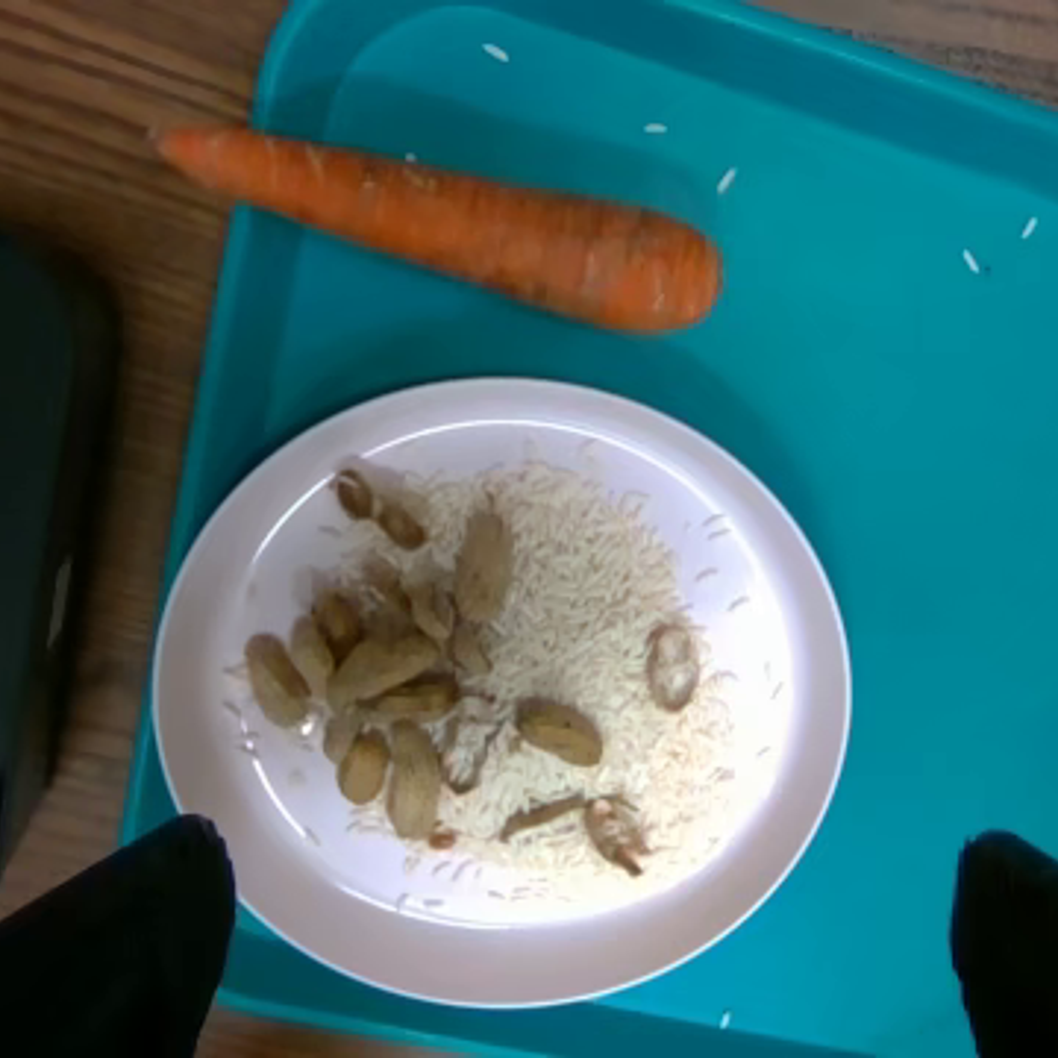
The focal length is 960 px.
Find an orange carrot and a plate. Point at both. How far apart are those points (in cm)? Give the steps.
Orange carrot: at (598, 260), depth ≈ 21.7 cm
Plate: at (421, 924), depth ≈ 28.9 cm
Difference across the image ≈ 18.8 cm
Depth difference = 28.9 − 21.7 = 7.2 cm
Straight-line distance = √(difference across the image² + depth difference²) = √(18.8² + 7.2²) = 20.1 cm
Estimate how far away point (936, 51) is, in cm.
23.7
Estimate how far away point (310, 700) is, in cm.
26.1
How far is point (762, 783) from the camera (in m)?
0.279
